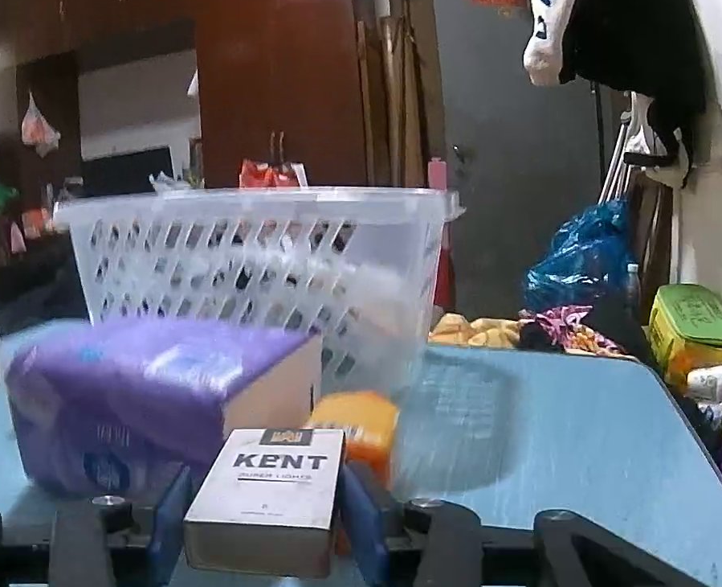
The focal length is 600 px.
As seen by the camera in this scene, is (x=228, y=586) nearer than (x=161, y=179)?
Yes

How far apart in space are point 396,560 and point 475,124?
9.014 ft

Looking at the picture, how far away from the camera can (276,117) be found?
8.345 ft

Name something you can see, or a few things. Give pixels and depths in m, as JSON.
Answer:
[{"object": "KENT cigarette pack", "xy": [271, 496], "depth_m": 0.116}, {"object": "tissue pack", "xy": [146, 392], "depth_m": 0.205}, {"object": "table", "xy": [556, 440], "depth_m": 0.309}]

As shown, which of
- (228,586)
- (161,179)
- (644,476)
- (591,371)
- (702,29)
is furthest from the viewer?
(161,179)

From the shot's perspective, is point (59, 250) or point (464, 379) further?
point (59, 250)

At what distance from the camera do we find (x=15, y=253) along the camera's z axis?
9.267 feet

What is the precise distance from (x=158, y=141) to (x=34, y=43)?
3.026 ft

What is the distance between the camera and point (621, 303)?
152.9 cm

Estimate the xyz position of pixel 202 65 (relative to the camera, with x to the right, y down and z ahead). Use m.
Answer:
(-0.699, -1.066, 2.570)

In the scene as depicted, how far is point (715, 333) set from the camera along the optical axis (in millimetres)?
1052

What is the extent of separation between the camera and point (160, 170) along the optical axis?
293.9 cm

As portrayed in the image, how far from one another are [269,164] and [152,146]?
3.174 ft

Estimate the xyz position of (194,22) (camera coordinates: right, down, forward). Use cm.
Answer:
(-73.4, -128.8, 253.8)

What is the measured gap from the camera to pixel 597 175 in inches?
103.27

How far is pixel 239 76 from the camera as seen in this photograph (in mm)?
2544

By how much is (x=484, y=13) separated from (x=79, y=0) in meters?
2.039

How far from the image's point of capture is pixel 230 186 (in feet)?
8.679
